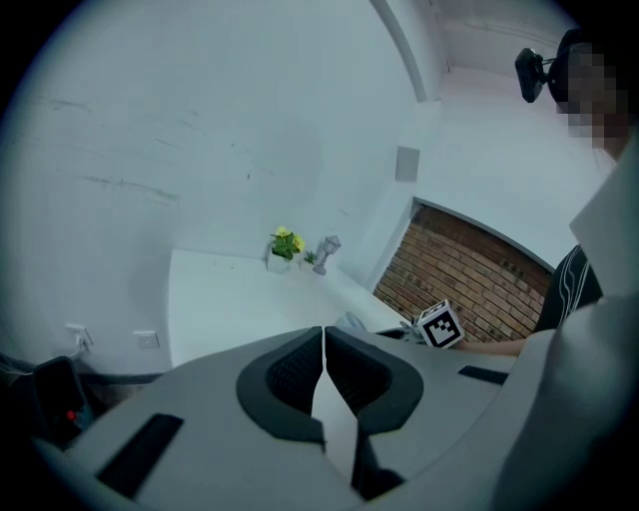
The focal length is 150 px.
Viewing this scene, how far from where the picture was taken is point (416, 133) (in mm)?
670

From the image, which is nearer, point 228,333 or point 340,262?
point 228,333

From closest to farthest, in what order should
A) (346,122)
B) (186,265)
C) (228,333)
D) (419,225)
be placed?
(228,333) → (186,265) → (346,122) → (419,225)

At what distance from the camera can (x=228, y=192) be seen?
1.165 ft

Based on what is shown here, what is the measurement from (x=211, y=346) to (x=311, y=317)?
0.242 meters

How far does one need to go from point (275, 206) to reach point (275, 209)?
1.0 cm

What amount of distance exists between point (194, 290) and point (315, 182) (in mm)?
500

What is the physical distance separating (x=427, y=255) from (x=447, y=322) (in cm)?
89.4

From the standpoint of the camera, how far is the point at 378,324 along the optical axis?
490 millimetres

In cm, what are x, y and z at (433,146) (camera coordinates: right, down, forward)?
(76.5, -73.5, 73.9)

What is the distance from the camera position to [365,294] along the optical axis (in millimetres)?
714

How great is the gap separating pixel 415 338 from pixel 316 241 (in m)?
0.536

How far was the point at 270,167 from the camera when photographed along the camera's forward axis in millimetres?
396

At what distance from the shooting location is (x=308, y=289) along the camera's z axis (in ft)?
1.657

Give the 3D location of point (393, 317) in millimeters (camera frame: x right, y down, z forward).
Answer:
(324, 278, 597)

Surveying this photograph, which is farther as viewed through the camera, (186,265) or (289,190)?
(289,190)

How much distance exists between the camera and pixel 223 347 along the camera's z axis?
191 mm

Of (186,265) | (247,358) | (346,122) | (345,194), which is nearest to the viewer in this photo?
(247,358)

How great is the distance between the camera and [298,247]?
47.6cm

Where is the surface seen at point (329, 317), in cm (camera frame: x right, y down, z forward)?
(2.8, 18.0, 41.0)

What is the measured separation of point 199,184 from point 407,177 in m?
1.073

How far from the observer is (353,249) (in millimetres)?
942

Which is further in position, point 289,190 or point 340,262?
point 340,262
